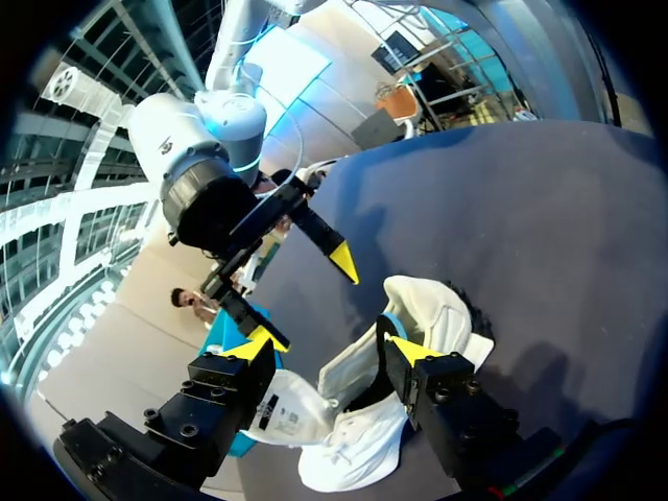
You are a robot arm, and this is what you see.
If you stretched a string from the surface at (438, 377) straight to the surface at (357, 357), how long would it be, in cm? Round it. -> 14
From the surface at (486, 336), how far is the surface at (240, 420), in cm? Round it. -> 22
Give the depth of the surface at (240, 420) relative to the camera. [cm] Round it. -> 6
